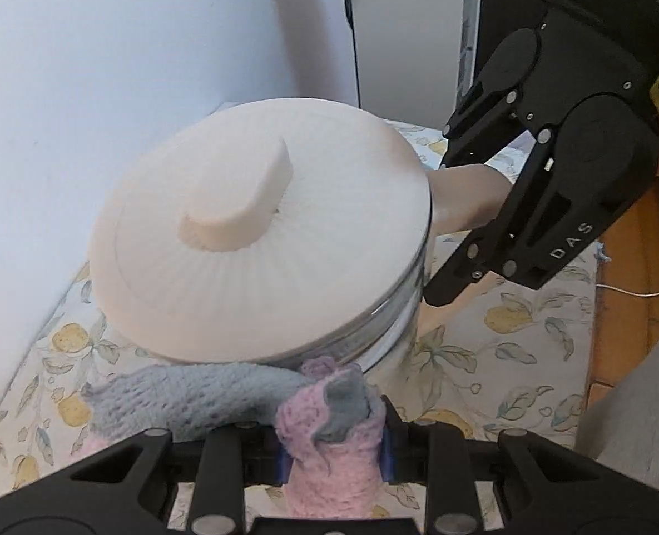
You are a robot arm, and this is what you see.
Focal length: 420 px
(1) For this image, is the wooden floor located at (x=637, y=278) less than 240 cm away from the camera? Answer in JSON.
Solution: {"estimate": true}
(2) For this image, is the ribbed cream lid located at (x=257, y=239) less than 8.1 cm away from the camera? Answer in JSON.
Solution: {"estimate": false}
(3) For this image, is the lemon-print tablecloth located at (x=503, y=356) less than 62 cm away from the camera? Answer in JSON.
Solution: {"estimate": true}
(4) For this image, is the spot at pixel (x=254, y=10) less than 80 cm away from the camera? Answer in JSON.
Solution: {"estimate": true}
(5) For this image, is the white wall located at (x=57, y=88) less than 50 cm away from the camera? Answer in JSON.
Solution: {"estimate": true}
